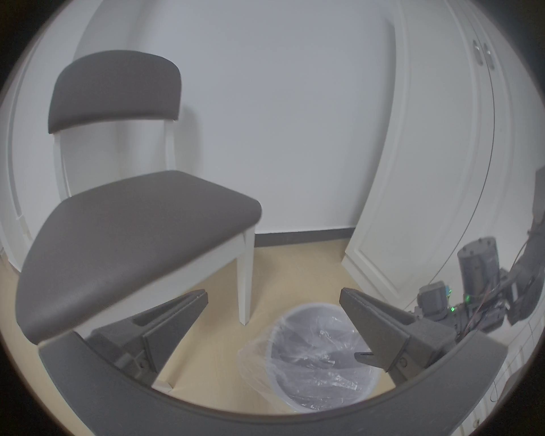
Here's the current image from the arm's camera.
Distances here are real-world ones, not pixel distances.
The direct distance between the spot at pixel (174,188) and the spot at pixel (139,200) works out to 74 millimeters.
From the lens, the spot at pixel (389,108) is about 579 millimeters away.
The actual distance between the spot at pixel (348,264) and the spot at pixel (275,335) is close to 626 millimeters.
Looking at the spot at pixel (390,184) and the spot at pixel (348,264), the one further back is the spot at pixel (348,264).
